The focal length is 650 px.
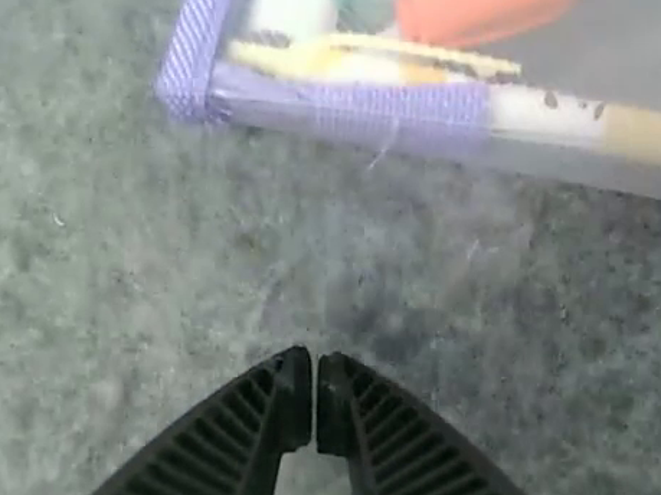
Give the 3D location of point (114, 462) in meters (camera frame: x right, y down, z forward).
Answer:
(-0.047, 0.047, 0.143)

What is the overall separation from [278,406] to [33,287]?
0.07 metres

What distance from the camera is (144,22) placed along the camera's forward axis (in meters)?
0.17

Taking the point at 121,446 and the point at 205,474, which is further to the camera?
the point at 121,446

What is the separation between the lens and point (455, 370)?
14.2 centimetres

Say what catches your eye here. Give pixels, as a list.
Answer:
- pouch (340, 111)

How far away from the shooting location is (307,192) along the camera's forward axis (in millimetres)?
155

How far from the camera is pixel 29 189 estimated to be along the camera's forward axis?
160mm

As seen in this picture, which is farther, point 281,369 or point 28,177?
point 28,177

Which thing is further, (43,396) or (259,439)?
(43,396)

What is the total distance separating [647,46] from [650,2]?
1.2cm

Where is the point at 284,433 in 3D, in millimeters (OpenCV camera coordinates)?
(-8, 33, 116)

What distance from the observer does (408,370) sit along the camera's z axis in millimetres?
143

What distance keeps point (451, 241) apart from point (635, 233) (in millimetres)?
42

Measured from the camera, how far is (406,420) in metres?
0.11

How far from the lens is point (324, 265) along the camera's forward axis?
0.15 meters

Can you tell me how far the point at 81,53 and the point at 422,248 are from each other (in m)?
0.10

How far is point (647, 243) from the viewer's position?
0.15m
